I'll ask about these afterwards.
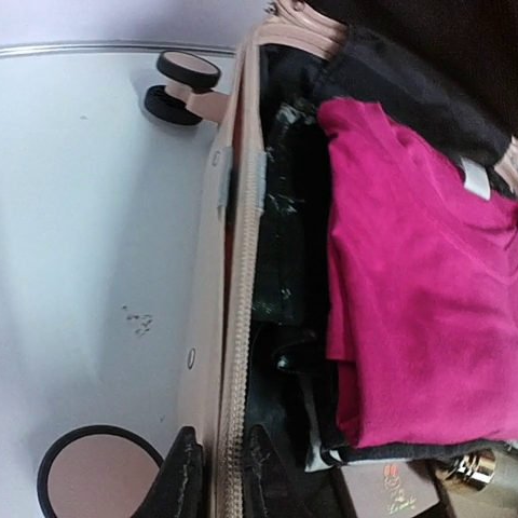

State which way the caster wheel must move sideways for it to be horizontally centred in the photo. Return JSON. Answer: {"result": "right"}
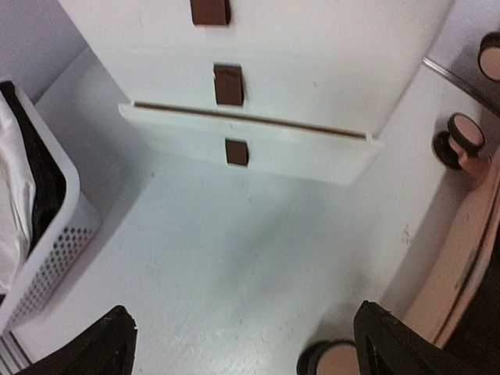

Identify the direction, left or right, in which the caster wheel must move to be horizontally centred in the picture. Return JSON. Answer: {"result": "left"}
